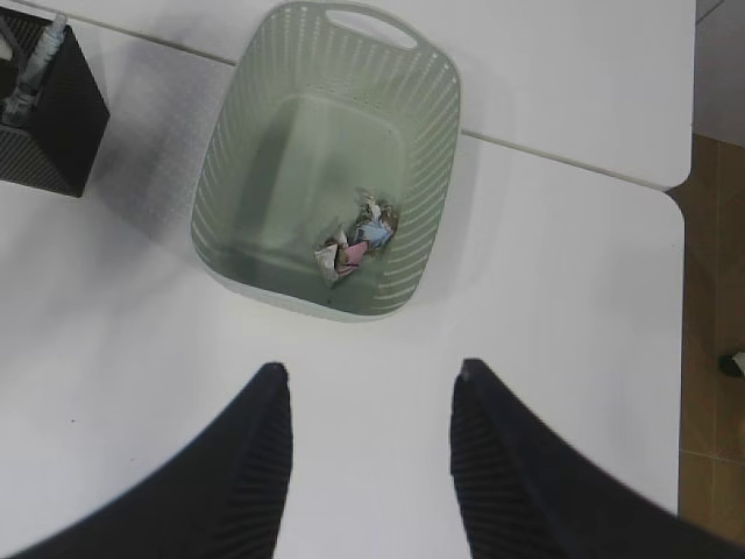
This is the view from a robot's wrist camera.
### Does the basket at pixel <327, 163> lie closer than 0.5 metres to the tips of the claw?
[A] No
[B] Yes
[B]

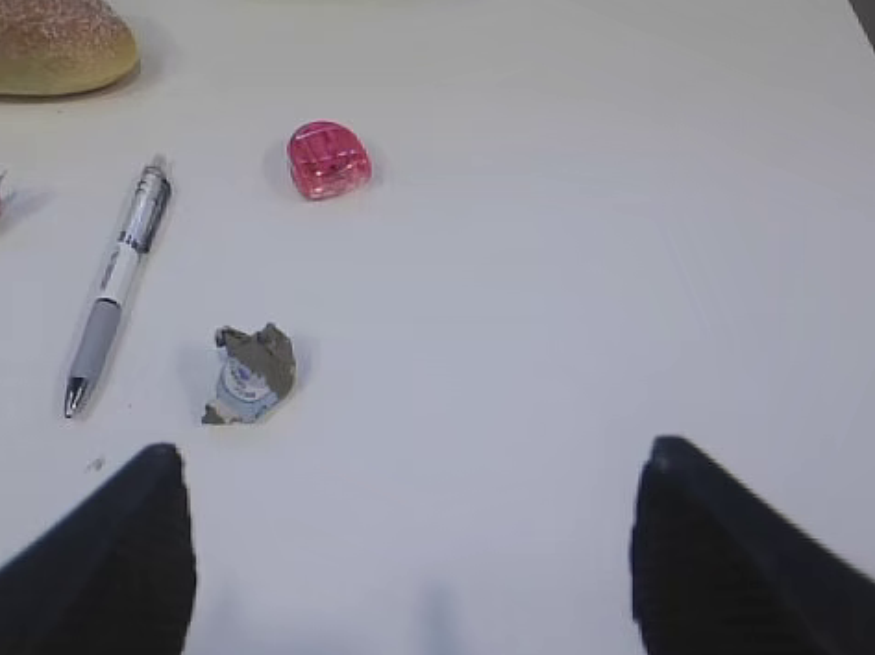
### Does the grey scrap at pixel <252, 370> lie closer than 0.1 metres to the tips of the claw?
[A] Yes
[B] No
[B]

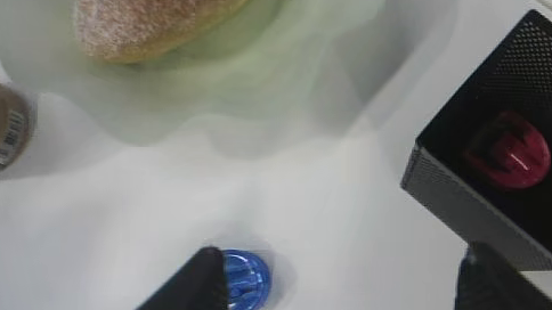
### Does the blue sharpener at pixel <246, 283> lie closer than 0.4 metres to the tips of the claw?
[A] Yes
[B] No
[A]

